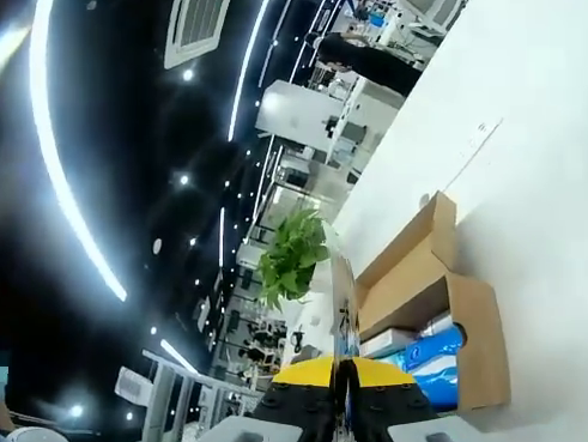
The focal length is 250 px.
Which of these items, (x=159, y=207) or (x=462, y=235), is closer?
(x=462, y=235)

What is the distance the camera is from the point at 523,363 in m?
0.147

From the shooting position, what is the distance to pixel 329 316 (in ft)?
2.951

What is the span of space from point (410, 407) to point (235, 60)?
4.159 meters

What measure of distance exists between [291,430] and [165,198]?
3396 millimetres

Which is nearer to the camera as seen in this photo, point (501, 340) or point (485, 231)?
point (501, 340)

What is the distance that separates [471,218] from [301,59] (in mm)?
6266

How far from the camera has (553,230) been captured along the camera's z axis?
0.545 feet

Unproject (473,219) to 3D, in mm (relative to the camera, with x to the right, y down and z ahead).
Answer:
(278, -8, 323)

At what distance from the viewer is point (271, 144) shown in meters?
5.676

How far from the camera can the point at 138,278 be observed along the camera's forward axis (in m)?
2.656

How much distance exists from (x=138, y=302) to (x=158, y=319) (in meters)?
0.692

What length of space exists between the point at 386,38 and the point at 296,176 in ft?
12.667

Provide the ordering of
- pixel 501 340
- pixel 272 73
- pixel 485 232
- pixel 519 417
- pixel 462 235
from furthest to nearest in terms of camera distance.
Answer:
pixel 272 73, pixel 462 235, pixel 485 232, pixel 501 340, pixel 519 417

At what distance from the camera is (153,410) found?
5.010 feet

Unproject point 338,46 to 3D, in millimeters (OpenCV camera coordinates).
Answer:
(348, -1745, 2040)

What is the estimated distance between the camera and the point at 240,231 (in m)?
5.752

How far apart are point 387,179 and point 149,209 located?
2792 mm

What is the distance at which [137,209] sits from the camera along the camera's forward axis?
7.983 ft

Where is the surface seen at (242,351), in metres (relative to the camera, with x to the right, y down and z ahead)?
(-1.285, 2.936, 5.182)

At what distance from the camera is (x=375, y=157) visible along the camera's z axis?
1024 mm

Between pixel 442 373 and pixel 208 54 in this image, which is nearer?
pixel 442 373

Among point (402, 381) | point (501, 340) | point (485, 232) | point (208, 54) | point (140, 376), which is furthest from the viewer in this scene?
point (208, 54)
